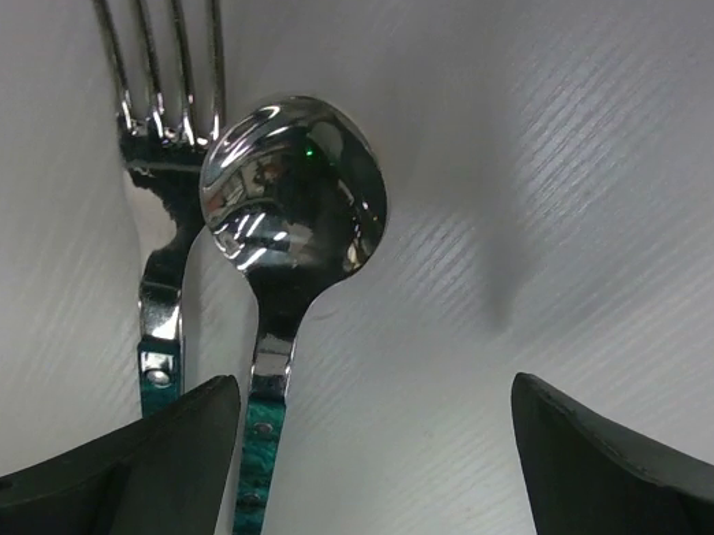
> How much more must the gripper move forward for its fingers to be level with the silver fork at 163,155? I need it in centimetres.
2.4 cm forward.
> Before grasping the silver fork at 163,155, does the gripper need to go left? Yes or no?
Yes.
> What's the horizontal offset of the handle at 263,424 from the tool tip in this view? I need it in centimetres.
It comes to 3.5 cm left.
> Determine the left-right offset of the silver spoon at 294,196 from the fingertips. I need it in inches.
Should be 0.7 in left.
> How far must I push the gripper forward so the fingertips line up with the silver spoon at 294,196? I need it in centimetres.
Close to 1.6 cm.
